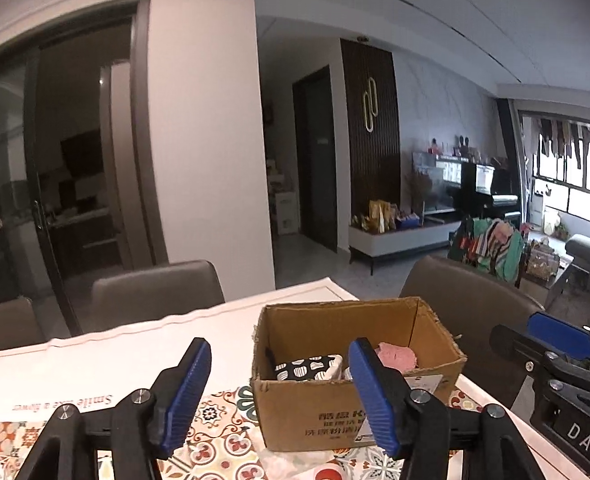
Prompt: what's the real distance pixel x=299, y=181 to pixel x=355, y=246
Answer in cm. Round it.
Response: 138 cm.

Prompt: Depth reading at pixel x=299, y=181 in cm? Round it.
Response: 365 cm.

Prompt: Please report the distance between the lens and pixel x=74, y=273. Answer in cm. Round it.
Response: 263 cm.

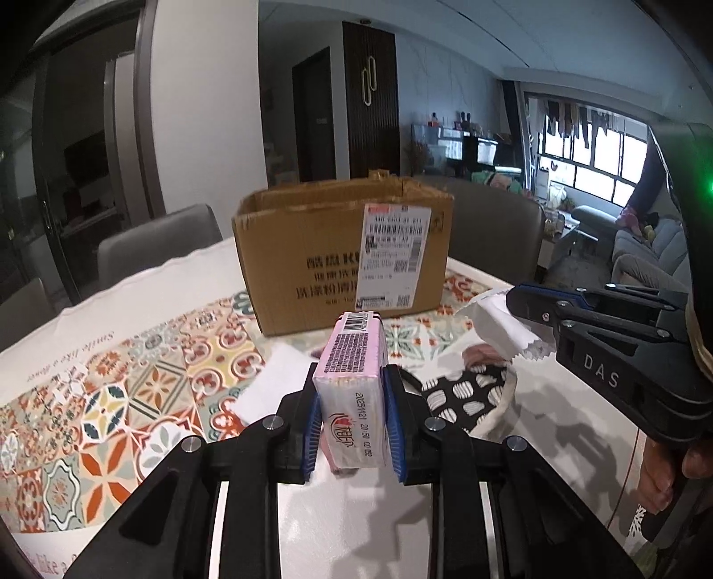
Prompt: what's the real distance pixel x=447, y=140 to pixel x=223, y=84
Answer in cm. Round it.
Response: 282 cm.

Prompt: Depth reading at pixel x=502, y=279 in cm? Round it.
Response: 47 cm.

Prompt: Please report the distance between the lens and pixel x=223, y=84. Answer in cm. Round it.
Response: 95 cm.

